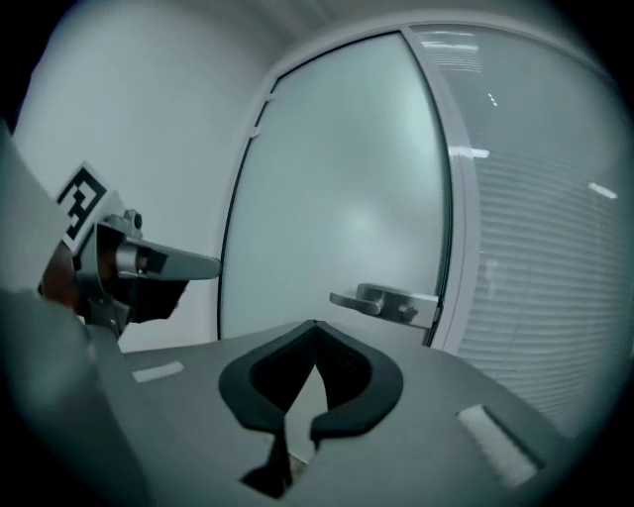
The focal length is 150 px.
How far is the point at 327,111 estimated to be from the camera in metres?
0.44

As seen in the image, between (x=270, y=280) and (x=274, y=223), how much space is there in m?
0.21

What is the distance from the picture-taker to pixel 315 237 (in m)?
0.42

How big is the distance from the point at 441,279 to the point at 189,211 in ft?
3.56

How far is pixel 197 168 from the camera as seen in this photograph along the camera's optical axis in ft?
2.14

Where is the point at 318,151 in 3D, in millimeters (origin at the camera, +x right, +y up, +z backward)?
(2, 335, -448)

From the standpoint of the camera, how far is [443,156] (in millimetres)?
249

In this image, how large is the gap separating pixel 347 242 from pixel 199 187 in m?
0.88

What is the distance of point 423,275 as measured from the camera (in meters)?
0.27

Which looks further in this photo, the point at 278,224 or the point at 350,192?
the point at 278,224

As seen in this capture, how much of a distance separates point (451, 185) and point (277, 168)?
1.893 ft

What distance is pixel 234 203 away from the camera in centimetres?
70.6

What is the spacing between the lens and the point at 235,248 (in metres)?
0.67

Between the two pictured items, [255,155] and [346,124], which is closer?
[346,124]

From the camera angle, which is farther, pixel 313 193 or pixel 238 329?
pixel 238 329

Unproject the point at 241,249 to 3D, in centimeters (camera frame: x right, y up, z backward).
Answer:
(-35.1, 0.8, -64.1)

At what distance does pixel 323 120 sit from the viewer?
45.1cm
